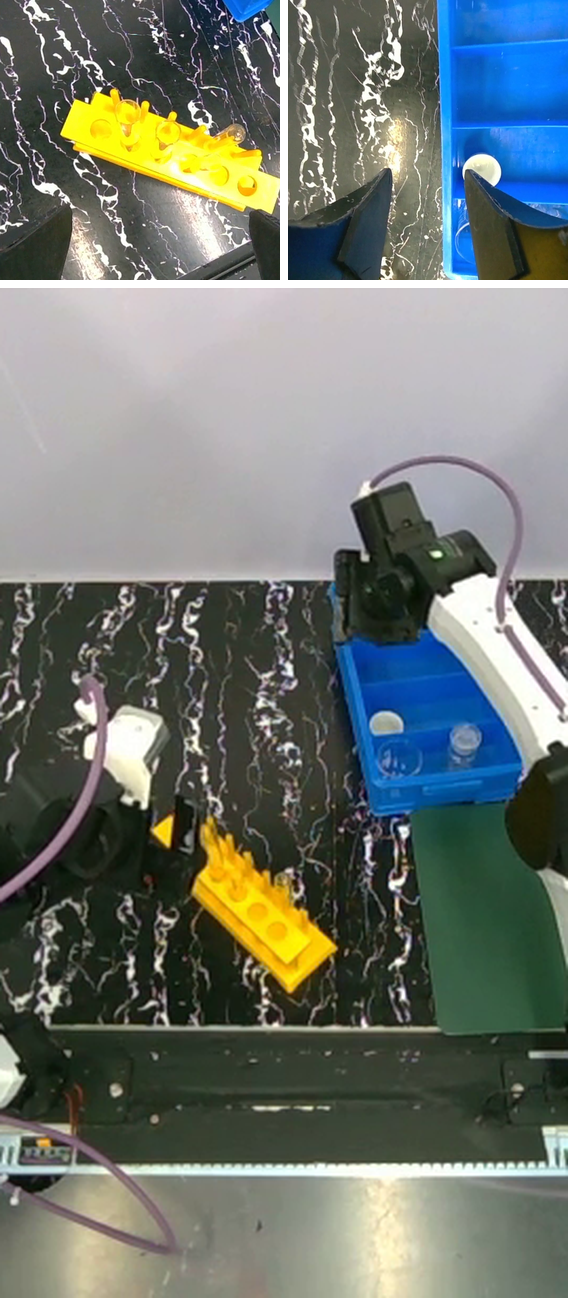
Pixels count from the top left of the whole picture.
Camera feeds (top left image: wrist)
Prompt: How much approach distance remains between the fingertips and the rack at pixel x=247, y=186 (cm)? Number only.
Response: 11.5

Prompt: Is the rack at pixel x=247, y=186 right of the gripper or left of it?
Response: right

